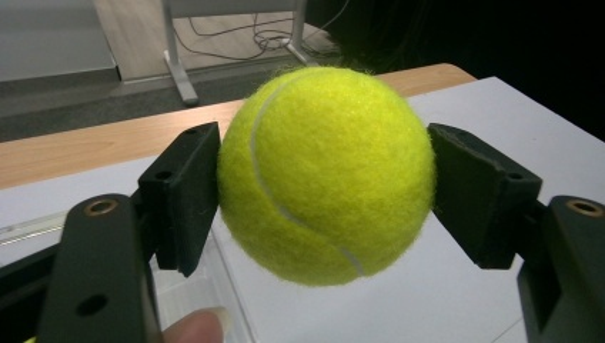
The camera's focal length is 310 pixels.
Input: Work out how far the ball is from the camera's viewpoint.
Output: about 8.4 centimeters
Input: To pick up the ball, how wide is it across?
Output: about 6.8 centimeters
